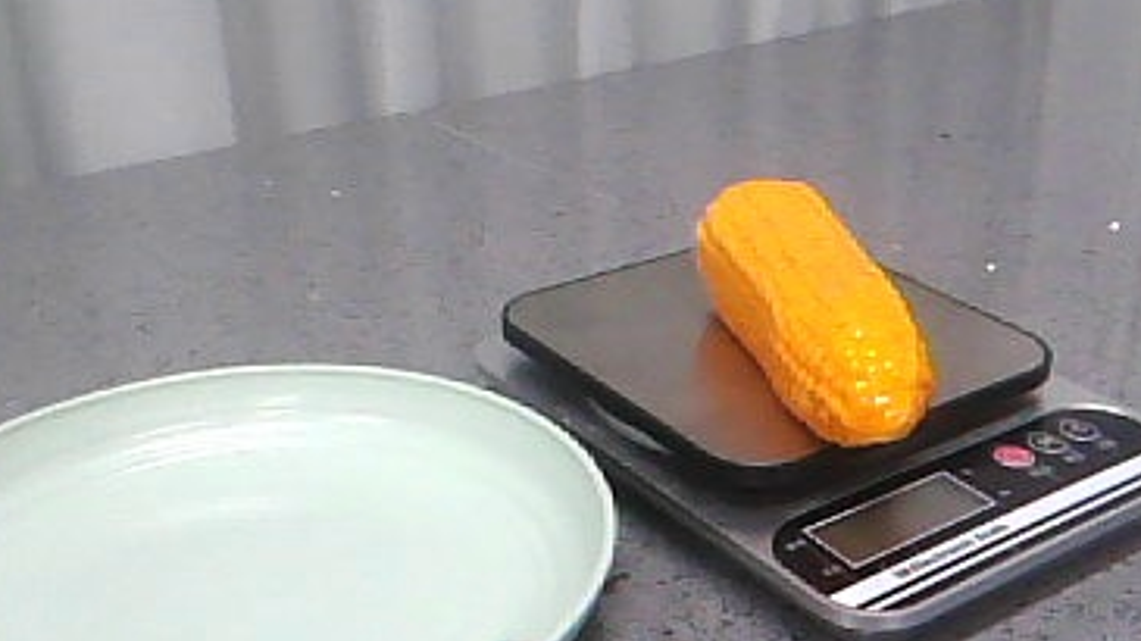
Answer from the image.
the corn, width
about 0.044 m

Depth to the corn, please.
about 0.420 m

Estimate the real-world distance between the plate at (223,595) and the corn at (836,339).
about 0.179 m

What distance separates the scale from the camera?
about 0.409 m

